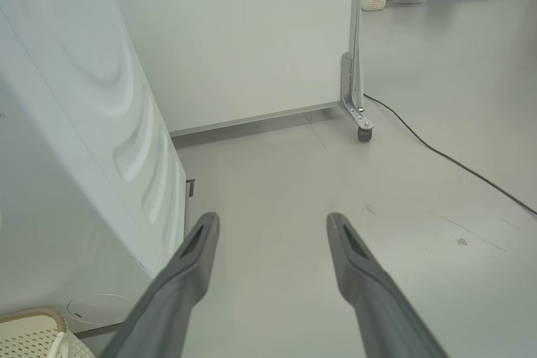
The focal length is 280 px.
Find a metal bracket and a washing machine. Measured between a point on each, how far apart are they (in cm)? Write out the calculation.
Metal bracket: pixel (348, 107), depth: about 85.7 cm
Washing machine: pixel (44, 174), depth: about 25.8 cm
Offset in the image plane: about 56.9 cm
Depth offset = 85.7 - 25.8 = 59.9 cm
Distance = sqrt(offset in the image plane^2 + depth offset^2) = sqrt(56.9^2 + 59.9^2) = 82.6 cm
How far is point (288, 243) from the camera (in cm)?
58.1
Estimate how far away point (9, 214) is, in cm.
27.7
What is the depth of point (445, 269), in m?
0.485
